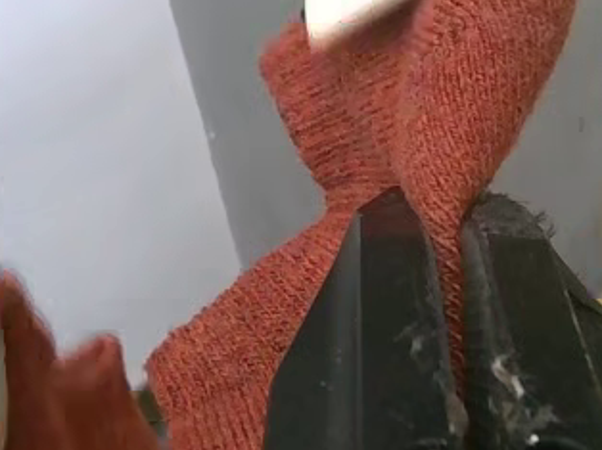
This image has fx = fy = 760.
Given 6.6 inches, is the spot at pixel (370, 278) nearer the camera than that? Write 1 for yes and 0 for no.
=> 1
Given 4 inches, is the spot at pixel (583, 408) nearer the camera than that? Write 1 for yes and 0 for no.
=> 1
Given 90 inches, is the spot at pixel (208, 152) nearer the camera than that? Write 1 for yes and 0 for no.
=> 1
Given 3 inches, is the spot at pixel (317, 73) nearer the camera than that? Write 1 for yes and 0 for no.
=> 0
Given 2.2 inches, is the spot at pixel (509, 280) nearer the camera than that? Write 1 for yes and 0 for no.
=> 0
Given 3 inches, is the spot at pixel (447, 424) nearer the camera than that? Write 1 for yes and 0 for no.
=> 1
